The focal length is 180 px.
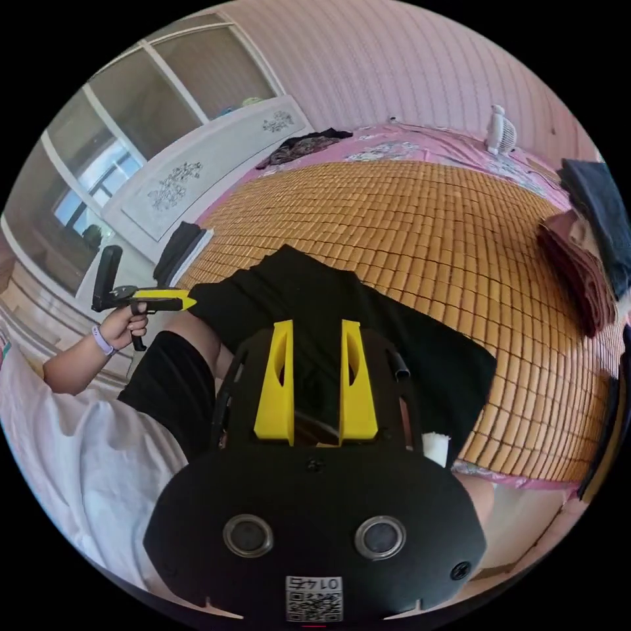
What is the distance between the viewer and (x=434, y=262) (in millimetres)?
243

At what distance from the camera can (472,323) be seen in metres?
0.186

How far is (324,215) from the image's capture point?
1.272ft

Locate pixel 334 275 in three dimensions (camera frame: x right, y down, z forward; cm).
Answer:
(2.8, -7.6, 28.8)

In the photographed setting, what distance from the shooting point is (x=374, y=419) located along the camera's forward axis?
61 millimetres

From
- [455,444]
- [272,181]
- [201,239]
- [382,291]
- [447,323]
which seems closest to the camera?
[455,444]

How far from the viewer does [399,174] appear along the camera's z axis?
39.3cm

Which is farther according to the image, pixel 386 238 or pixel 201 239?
pixel 201 239

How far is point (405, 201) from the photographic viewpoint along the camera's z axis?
0.331 m

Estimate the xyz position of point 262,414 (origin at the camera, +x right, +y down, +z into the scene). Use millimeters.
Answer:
(-21, 35, 63)

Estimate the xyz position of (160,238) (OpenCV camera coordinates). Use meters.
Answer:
(-0.780, -0.417, 0.660)

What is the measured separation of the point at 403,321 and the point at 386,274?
0.084 m

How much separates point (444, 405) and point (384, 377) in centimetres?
15.5

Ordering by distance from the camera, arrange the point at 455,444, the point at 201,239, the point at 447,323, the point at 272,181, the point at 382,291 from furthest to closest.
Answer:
the point at 272,181
the point at 201,239
the point at 382,291
the point at 447,323
the point at 455,444

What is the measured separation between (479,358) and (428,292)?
111 millimetres

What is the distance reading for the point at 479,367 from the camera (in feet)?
0.528

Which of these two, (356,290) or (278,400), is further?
(356,290)

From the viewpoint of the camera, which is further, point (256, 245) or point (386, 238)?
point (256, 245)

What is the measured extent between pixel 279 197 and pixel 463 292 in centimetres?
59.4

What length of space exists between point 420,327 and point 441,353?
0.134ft

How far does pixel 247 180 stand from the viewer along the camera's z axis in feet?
2.678

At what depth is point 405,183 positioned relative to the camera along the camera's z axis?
0.367 meters

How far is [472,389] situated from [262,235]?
52.1cm
